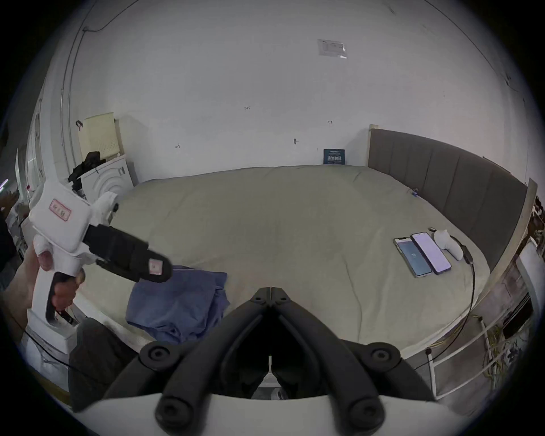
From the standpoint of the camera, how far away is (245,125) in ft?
3.496

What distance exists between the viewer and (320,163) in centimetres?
120.0

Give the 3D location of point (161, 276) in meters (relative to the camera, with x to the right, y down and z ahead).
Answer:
(-0.150, 0.078, 0.175)

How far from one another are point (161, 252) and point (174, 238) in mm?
69

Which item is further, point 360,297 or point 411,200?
point 411,200

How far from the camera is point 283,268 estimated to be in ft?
1.157

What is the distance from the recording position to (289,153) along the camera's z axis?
1173mm

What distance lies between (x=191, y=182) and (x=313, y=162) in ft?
3.015

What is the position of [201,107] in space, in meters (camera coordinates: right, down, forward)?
(-0.550, -0.856, 0.976)

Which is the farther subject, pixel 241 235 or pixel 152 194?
pixel 152 194

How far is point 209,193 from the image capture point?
76.7 cm

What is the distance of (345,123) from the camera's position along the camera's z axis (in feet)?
3.348

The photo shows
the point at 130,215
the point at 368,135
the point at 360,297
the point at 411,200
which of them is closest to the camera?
the point at 360,297

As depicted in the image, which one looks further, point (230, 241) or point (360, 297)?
point (230, 241)

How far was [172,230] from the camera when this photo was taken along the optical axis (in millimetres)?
503

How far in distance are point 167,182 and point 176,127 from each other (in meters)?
0.476

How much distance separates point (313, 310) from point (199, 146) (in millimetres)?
1342

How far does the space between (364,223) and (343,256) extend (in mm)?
175

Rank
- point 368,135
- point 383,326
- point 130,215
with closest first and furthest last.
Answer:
point 383,326 < point 130,215 < point 368,135

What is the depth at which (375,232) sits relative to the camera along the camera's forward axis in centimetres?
42.3

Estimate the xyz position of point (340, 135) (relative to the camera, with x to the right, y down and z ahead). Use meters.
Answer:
(0.523, -0.638, 1.074)

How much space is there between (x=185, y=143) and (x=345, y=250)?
1.373 m

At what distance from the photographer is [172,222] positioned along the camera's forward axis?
0.548 m
